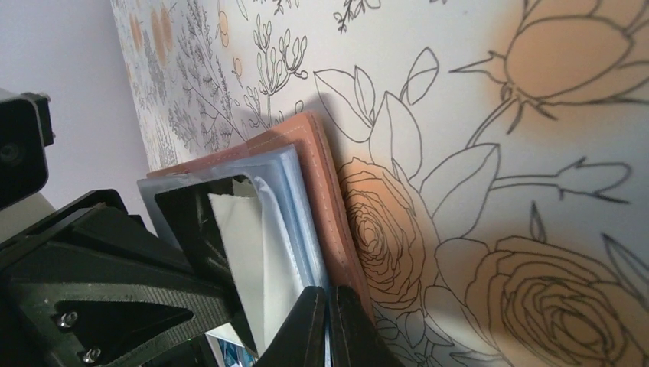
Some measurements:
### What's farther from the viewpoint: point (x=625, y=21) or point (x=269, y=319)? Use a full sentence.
Ranking point (x=625, y=21) and point (x=269, y=319) by depth, the farther comes out as point (x=269, y=319).

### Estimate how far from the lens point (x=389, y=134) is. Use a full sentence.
From the lens, point (x=389, y=134) is about 6.9 cm away.

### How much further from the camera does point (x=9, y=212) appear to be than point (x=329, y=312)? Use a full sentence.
Relative to point (x=329, y=312), point (x=9, y=212) is further back by 5.5 cm.

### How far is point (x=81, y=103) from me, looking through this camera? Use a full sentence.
Point (x=81, y=103) has a depth from the camera of 54.3 cm.

